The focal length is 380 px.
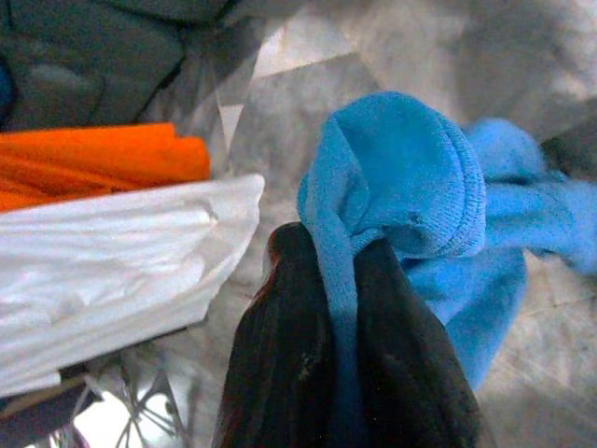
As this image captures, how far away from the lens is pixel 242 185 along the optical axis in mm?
834

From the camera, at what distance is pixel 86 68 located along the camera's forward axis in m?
0.984

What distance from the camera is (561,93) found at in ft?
1.999

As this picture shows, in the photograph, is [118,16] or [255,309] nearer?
[255,309]

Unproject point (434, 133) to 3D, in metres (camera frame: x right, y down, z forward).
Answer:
(0.030, -0.020, 0.082)

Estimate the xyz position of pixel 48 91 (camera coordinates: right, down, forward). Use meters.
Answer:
(-0.648, -0.345, 0.962)

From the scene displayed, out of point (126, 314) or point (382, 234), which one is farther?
point (126, 314)

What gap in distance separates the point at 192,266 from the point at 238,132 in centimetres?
46.3

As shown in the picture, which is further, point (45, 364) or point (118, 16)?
point (118, 16)

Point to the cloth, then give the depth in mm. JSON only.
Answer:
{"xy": [401, 177], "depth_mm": 84}

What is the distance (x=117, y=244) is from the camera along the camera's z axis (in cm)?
63.3

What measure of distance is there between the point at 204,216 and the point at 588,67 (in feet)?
2.312

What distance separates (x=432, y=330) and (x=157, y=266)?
70.9 centimetres

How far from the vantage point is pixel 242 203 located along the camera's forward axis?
2.743ft

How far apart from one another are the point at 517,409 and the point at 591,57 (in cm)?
61.0

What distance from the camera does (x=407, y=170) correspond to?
0.084 metres

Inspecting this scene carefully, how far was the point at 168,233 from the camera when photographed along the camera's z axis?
69.2cm

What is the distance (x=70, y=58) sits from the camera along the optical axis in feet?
3.093
